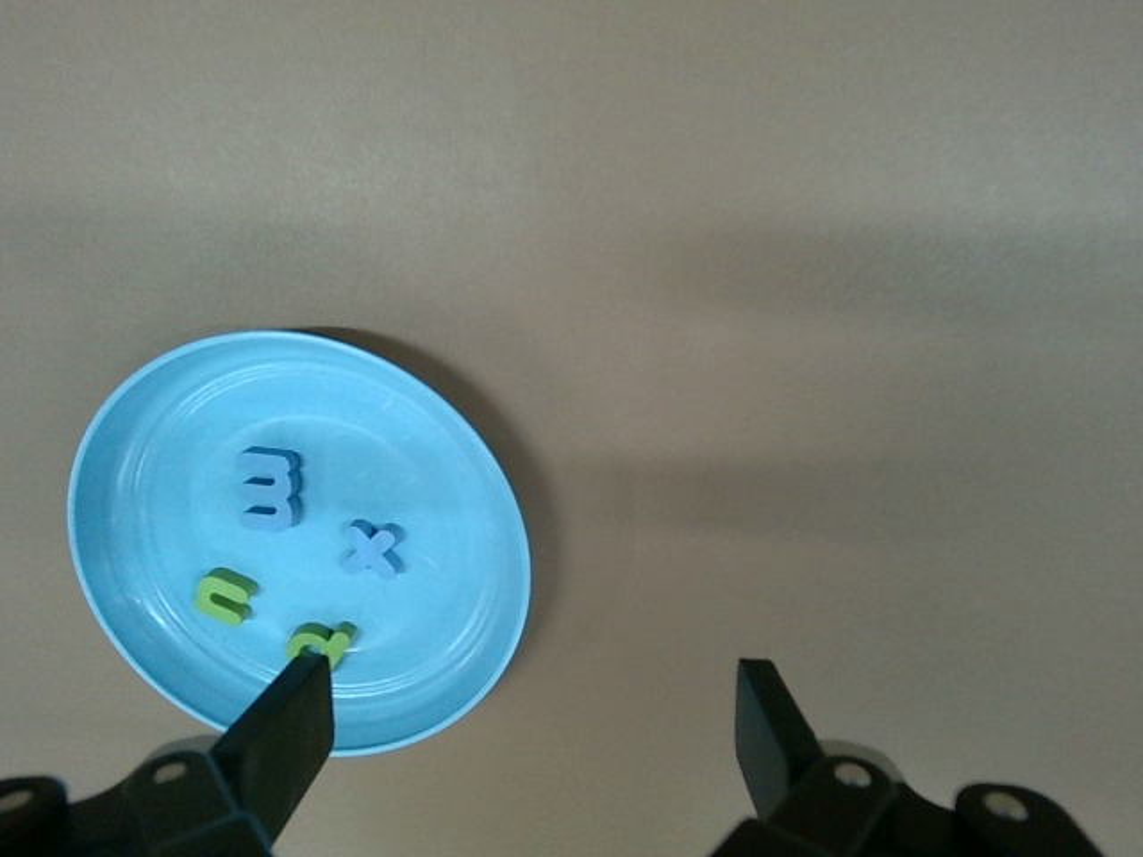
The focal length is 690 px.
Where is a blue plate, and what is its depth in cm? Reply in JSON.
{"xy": [470, 481], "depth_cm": 29.8}
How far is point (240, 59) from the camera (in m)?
0.26
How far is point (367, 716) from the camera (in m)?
0.33
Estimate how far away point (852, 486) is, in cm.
29.9
